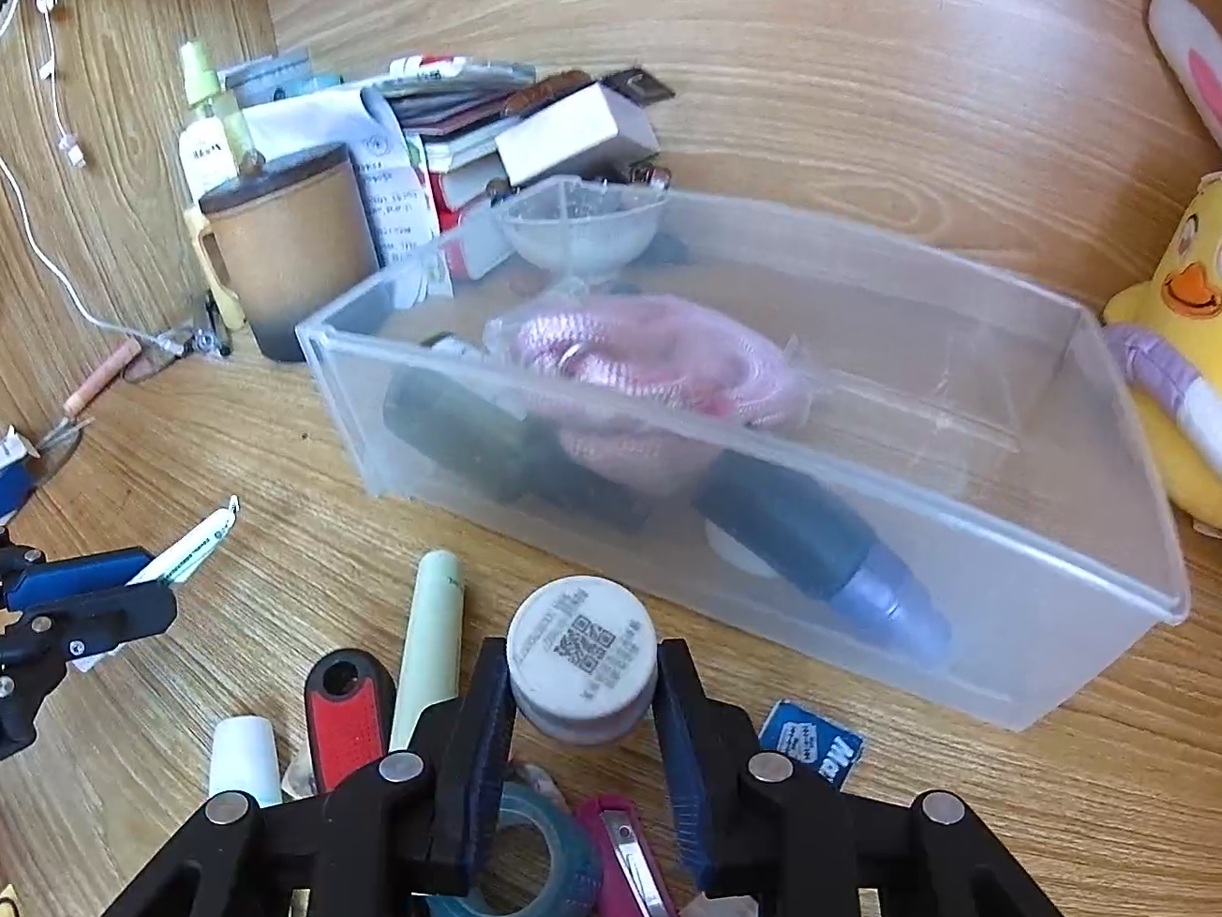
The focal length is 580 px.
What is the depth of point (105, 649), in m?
0.127
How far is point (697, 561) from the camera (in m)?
0.155
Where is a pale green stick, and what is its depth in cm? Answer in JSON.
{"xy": [428, 645], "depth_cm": 14.9}
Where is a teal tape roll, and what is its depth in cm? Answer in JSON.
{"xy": [525, 879], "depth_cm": 12.4}
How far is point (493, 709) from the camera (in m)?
0.090
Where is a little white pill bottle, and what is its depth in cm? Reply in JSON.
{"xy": [583, 656], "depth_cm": 9.8}
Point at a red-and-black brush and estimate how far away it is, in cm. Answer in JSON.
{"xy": [344, 720], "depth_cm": 13.3}
